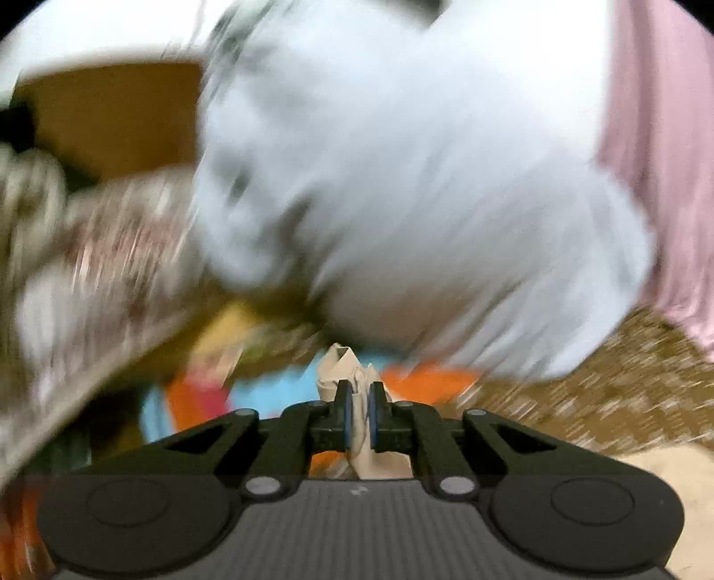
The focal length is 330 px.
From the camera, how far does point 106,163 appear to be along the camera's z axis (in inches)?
17.78

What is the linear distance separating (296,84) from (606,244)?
0.539 metres

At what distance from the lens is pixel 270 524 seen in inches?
1.86

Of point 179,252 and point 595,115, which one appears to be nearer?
point 179,252

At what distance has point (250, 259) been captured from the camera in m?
0.351

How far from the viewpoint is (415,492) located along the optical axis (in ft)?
0.189

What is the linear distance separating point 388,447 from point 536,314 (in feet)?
1.187

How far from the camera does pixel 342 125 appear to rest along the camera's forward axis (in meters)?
0.246

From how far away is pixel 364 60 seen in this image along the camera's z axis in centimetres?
25.6

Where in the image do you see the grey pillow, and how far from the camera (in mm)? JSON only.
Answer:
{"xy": [401, 178], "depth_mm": 264}

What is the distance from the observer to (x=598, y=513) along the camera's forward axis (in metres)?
0.040

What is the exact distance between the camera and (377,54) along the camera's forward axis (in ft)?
0.869

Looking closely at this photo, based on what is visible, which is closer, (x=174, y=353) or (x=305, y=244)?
(x=305, y=244)

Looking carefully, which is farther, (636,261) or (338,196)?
(636,261)

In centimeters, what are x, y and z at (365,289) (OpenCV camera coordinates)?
(0.4, -2.0, 32.6)

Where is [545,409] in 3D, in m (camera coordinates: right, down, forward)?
(0.228, 0.124, 0.352)

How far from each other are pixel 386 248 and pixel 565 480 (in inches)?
9.97

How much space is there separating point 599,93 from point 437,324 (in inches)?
44.61
